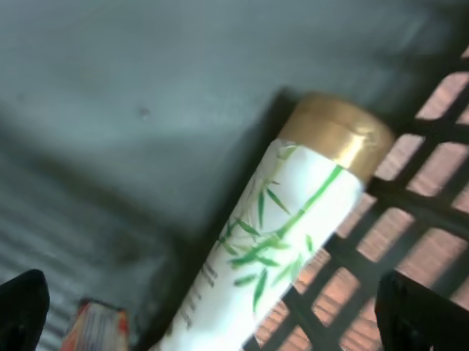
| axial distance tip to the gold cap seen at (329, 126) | 6.3 cm |
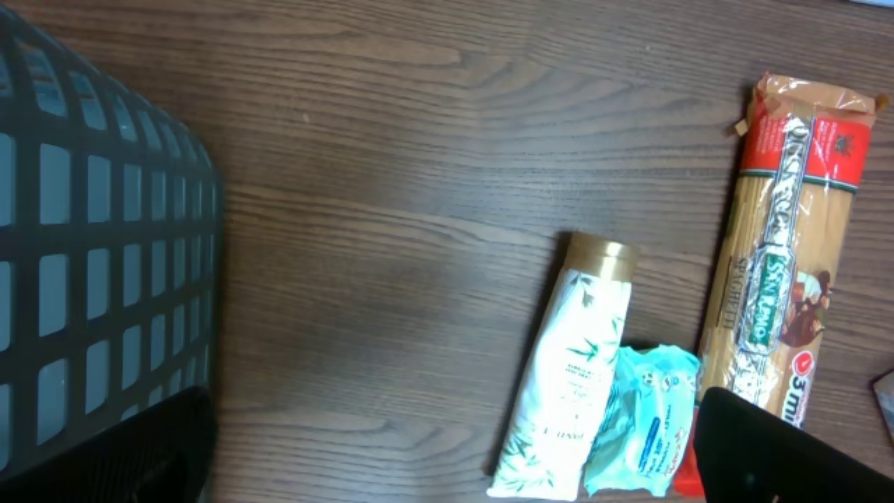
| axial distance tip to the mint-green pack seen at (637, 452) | 16.3 cm |
